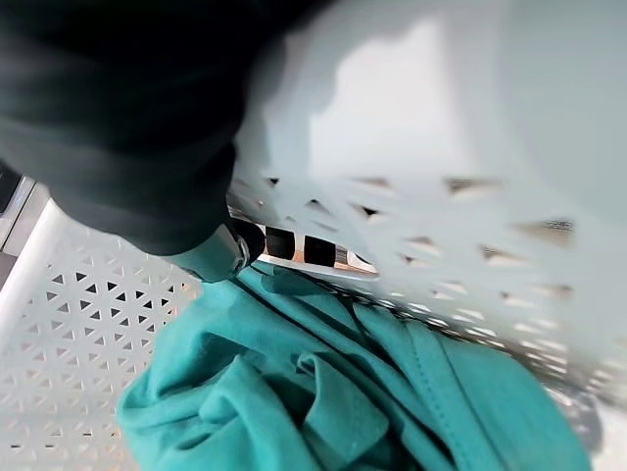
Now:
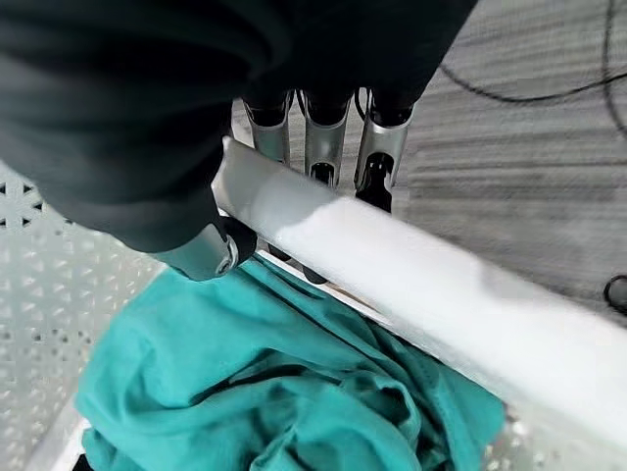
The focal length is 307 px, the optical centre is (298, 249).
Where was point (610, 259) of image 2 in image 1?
out of view
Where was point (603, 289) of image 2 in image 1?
out of view
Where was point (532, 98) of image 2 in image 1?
out of view
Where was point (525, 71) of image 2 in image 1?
out of view
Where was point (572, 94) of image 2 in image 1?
out of view
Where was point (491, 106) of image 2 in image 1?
out of view
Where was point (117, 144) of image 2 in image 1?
on the gripper
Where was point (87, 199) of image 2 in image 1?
on the gripper
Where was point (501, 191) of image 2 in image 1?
out of view
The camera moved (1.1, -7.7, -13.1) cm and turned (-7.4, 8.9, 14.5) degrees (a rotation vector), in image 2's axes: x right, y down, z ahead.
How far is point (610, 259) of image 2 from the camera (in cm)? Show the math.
Match in image 1: out of view, so can't triangulate
Depth by eye ≈ 48.5 cm
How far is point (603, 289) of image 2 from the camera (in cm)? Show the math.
Match in image 1: out of view, so can't triangulate
Depth by eye ≈ 48.6 cm
